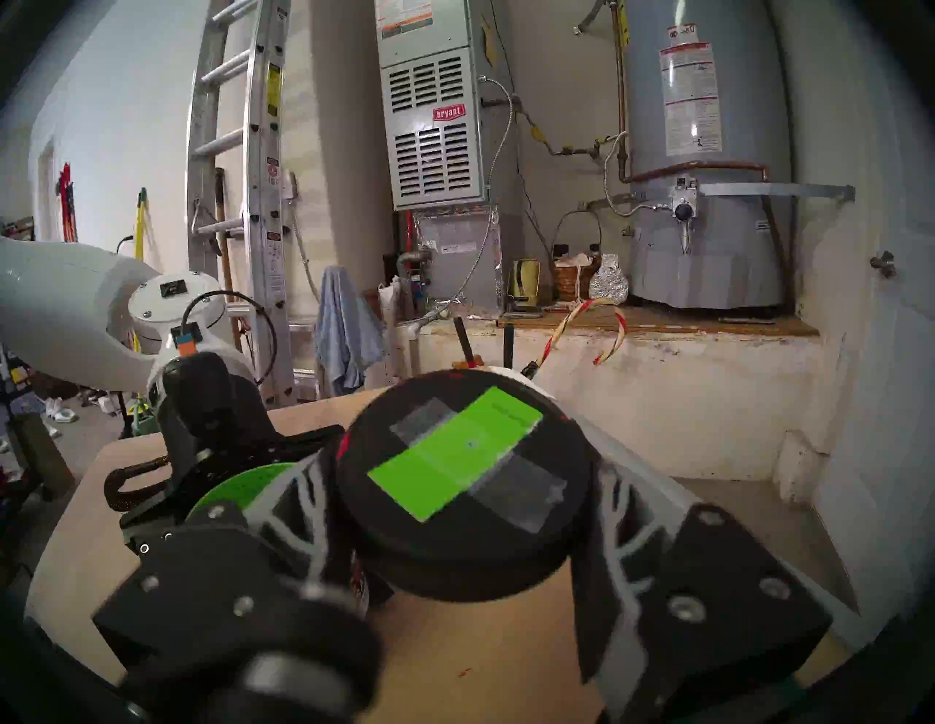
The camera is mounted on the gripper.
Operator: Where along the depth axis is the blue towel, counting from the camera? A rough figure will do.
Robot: 119 cm.
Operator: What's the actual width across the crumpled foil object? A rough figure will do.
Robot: 14 cm.
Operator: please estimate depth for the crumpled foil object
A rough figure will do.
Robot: 142 cm.
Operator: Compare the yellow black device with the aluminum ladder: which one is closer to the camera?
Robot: The aluminum ladder.
